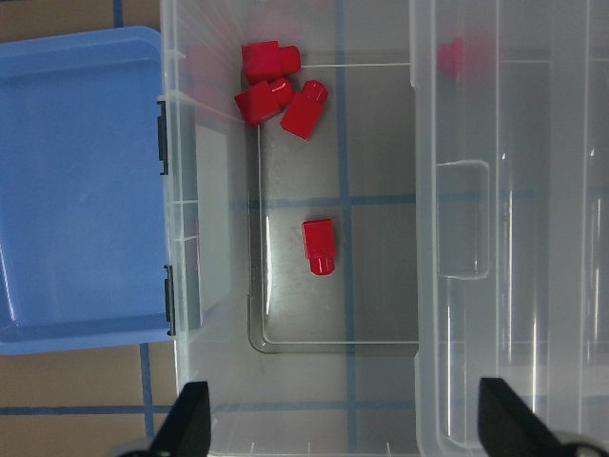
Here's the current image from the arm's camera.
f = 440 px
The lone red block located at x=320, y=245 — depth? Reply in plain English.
The camera is 453mm from the lone red block located at x=320, y=245.

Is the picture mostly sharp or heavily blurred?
Mostly sharp

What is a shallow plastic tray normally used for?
Holding or carrying items

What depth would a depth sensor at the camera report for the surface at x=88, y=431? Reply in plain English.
Its depth is about 522mm.

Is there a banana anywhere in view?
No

